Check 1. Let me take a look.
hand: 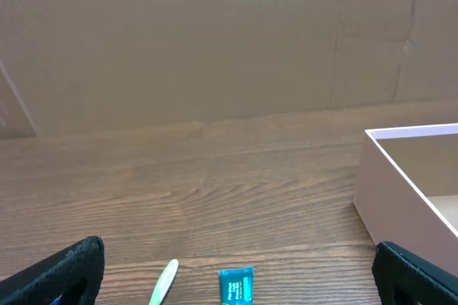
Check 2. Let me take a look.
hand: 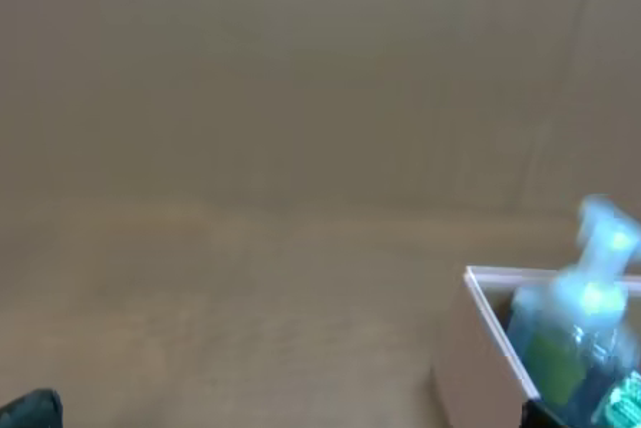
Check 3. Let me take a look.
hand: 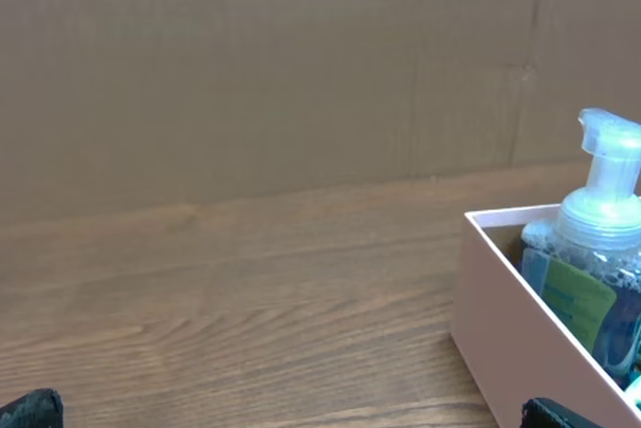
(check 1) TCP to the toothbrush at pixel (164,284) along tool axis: 0.110 meters.
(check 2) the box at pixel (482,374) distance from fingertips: 0.235 meters.
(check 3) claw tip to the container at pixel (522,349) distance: 0.188 meters.
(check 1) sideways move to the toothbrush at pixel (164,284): Left by 0.072 meters.
